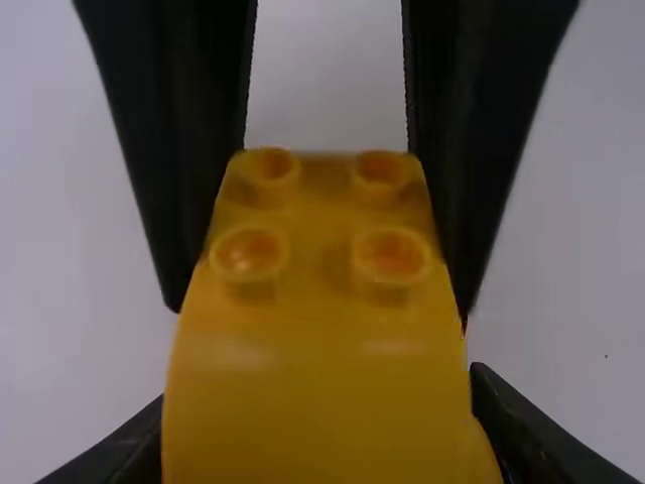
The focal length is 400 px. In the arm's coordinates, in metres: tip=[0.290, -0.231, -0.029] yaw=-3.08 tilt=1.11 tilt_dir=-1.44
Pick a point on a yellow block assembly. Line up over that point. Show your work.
Yellow block assembly: at (328, 394)
Where the gripper would land: (333, 388)
Offset right in the picture: about 0.005 m
Offset up in the picture: about -0.014 m
Picture right, in the arm's axes = (cos(yaw), sin(yaw)) = (cos(-3.08), sin(-3.08)) = (-0.998, -0.062)
Picture up, in the arm's axes = (-sin(yaw), cos(yaw)) = (0.062, -0.998)
Move = offset right * picture right + offset up * picture up = 0.005 * (-0.998, -0.062) + (-0.014) * (0.062, -0.998) = (-0.006, 0.014) m
New position = tip + move = (0.290, -0.231) + (-0.006, 0.014) = (0.284, -0.217) m
Length of the move = sqrt((-0.006)^2 + 0.014^2) = 0.015 m
Lined up to begin with (within 0.02 m)? 0.015 < 0.02, so yes
